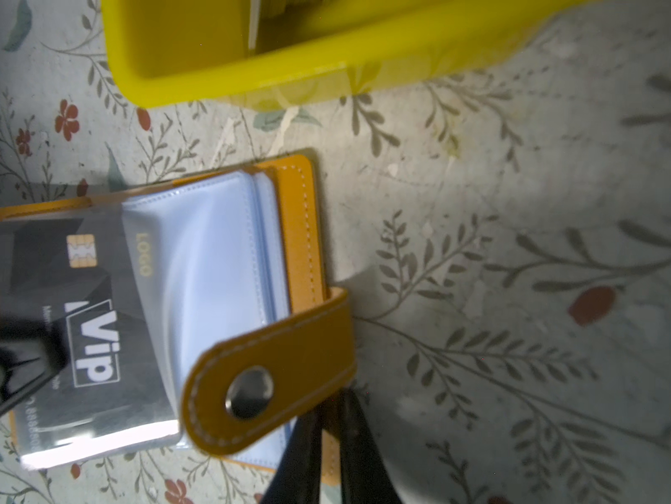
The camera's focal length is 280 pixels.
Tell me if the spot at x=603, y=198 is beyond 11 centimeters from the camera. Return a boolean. False
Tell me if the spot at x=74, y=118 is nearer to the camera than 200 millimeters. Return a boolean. True
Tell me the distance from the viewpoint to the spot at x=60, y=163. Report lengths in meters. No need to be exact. It's 0.13 meters away.
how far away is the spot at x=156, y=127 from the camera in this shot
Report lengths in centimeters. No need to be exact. 11 centimeters from the camera.
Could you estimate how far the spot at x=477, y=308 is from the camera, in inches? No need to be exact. 3 inches or so.
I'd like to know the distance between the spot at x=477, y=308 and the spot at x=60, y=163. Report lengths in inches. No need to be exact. I'd say 7 inches.
